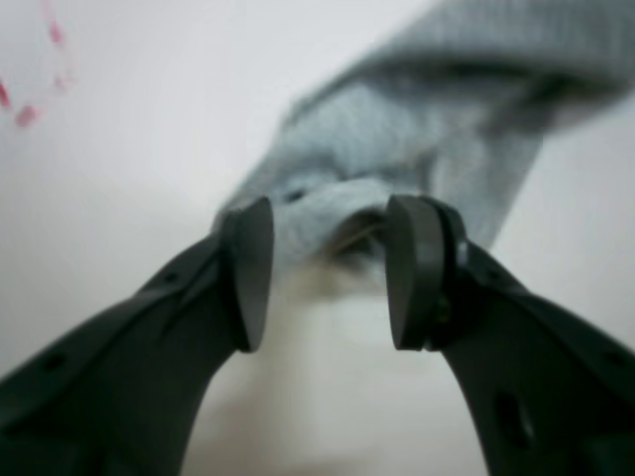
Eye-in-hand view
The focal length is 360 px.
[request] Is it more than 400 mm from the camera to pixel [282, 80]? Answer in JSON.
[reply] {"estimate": false}
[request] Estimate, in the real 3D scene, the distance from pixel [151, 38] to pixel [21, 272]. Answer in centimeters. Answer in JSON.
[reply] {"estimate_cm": 23.3}
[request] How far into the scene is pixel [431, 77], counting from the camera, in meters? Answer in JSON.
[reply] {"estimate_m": 0.149}
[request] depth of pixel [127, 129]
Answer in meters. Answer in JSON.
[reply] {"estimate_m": 0.269}
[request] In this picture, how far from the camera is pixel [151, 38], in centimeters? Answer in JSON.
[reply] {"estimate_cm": 25.7}
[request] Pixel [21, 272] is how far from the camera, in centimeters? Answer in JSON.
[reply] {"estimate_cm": 32.8}
